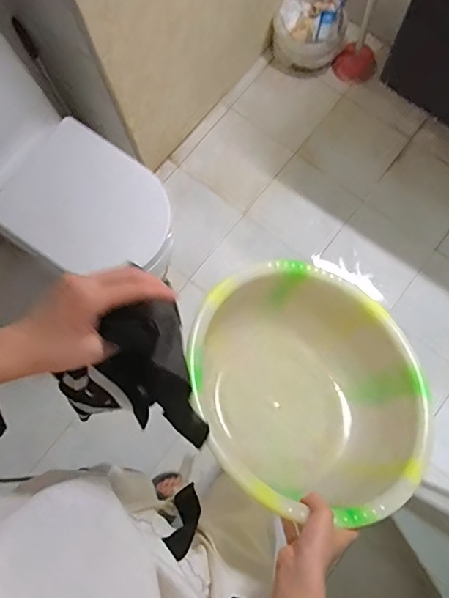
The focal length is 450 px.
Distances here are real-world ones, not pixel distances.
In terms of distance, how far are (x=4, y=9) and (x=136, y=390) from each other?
3.806 ft

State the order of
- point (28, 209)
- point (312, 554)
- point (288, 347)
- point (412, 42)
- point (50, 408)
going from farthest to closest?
1. point (50, 408)
2. point (28, 209)
3. point (412, 42)
4. point (288, 347)
5. point (312, 554)

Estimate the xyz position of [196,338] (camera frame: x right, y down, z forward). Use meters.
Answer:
(-0.037, 0.054, 0.609)

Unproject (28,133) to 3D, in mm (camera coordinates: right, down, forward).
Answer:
(-503, -428, 1191)

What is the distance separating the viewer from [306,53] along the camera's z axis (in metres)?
1.56

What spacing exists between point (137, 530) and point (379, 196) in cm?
143.1

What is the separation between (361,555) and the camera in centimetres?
136.8

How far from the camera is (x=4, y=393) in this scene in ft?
4.27

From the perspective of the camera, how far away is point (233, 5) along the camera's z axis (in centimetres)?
134.1

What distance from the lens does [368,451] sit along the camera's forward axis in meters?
0.68

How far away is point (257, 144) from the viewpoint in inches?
63.99

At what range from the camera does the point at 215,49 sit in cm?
142.5

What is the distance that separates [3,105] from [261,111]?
34.73 inches

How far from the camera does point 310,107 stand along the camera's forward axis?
1.63m

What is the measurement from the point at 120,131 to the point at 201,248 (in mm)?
445

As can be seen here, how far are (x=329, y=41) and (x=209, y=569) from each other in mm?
1596

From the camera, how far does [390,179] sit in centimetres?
156.9

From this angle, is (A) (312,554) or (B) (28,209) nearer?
(A) (312,554)

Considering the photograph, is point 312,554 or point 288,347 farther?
point 288,347

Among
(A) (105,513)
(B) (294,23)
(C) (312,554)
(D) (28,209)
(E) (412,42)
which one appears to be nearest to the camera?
(A) (105,513)

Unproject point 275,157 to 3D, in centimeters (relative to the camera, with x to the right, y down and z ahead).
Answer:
(18.5, -50.4, 161.1)

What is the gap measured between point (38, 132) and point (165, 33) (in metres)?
0.42
